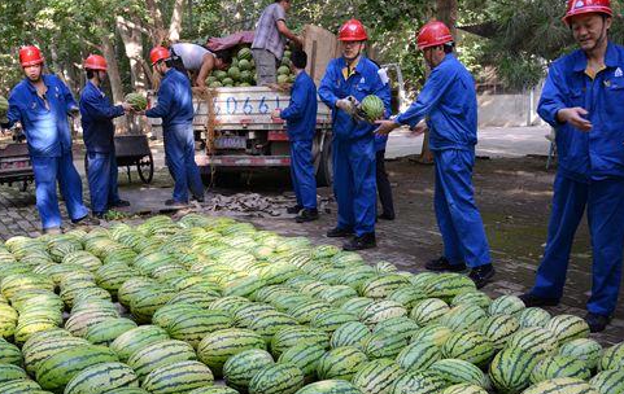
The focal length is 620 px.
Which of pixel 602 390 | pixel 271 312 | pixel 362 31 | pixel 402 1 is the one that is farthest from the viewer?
pixel 402 1

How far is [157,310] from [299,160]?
455 centimetres

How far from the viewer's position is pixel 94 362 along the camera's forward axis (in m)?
3.26

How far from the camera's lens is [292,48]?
11.4 metres

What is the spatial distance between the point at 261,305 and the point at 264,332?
36 cm

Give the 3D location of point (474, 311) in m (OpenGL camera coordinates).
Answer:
(1.02, -0.72, -3.87)

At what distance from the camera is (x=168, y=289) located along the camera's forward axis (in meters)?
4.35

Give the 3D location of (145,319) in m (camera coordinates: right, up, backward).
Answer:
(-1.13, -0.84, -4.22)

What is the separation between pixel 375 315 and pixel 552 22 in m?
9.79

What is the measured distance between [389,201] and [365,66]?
2156 millimetres

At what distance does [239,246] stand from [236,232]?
1.96 feet

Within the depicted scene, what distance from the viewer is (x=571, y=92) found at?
4464 mm

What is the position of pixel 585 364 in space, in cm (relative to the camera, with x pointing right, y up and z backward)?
(143, -88, -323)

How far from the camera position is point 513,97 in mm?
36272

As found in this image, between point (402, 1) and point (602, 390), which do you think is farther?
point (402, 1)

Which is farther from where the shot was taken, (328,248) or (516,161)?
(516,161)

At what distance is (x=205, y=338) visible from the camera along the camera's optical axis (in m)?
3.52

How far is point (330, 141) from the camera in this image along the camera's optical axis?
35.1 feet

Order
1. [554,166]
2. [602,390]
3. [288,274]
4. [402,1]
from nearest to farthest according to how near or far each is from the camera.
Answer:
1. [602,390]
2. [288,274]
3. [402,1]
4. [554,166]

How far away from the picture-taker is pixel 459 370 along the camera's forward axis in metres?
3.13

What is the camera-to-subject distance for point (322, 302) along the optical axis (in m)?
4.07

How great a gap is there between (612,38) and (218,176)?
7149mm
